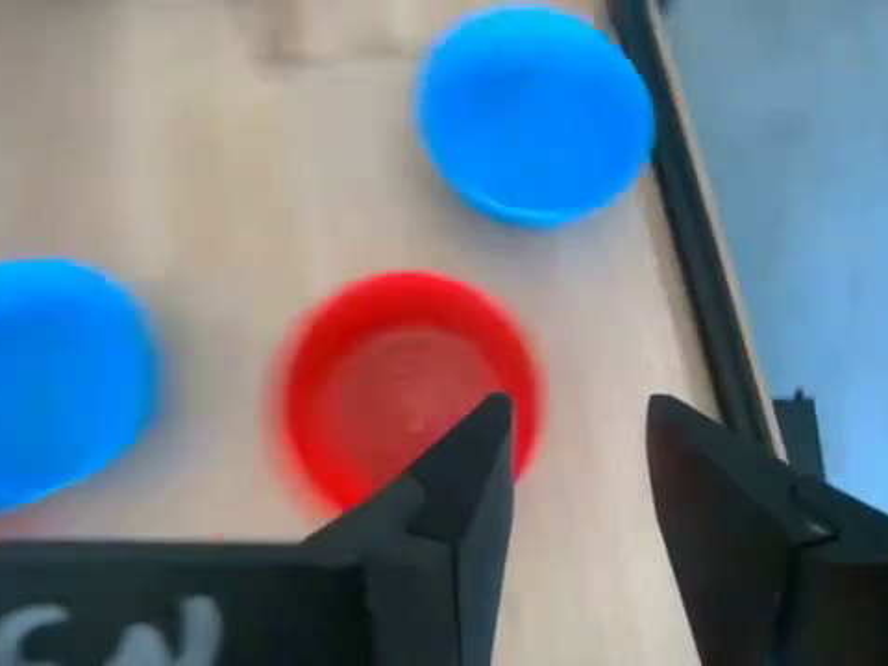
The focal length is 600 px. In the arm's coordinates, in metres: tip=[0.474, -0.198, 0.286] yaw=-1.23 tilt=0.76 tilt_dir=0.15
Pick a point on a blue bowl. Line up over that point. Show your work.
Blue bowl: pixel (41, 341)
Spot straight below the gripper: (458, 526)
Gap right in the picture ~ -0.243 m
Gap up in the picture ~ 0.097 m
Picture right, in the arm's axes = (cos(yaw), sin(yaw)) = (cos(-1.23), sin(-1.23)) = (0.334, -0.942)
Picture up, in the arm's axes = (-sin(yaw), cos(yaw)) = (0.942, 0.334)
Move = gap right * picture right + gap up * picture up = -0.243 * (0.334, -0.942) + 0.097 * (0.942, 0.334) = (0.010, 0.261) m
Goal = tip + move = (0.474, -0.198) + (0.010, 0.261) = (0.484, 0.063) m
Length of the move = sqrt(0.010**2 + 0.261**2) = 0.261 m
Lined up before the move (within 0.02 m)? 0.261 >= 0.02, so no
